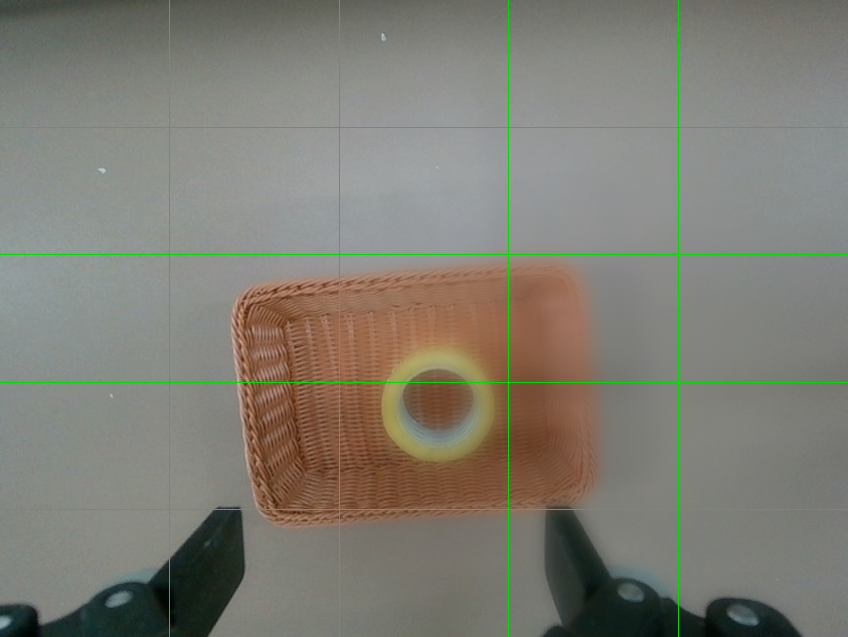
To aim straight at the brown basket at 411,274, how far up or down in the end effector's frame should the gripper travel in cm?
up: 8.1cm
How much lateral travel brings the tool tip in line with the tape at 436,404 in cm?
right: 1.9cm
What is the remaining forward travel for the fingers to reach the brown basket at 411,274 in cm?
34.0cm
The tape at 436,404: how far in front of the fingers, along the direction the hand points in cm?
39.4cm
